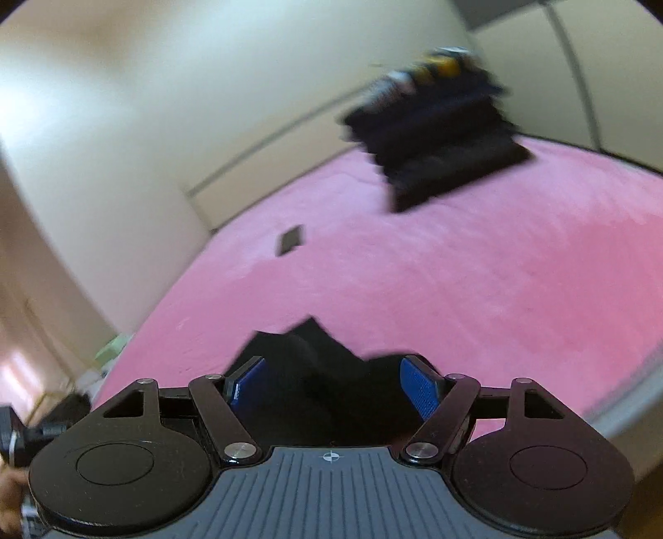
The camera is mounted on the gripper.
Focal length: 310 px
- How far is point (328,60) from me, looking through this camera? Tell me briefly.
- Around 1.53 meters.
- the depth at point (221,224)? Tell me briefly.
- Depth: 2.00 meters.
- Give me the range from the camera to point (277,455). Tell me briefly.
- Depth: 0.06 meters.
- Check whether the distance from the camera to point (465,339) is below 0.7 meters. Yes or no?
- yes
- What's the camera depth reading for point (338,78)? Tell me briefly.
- About 1.59 meters.
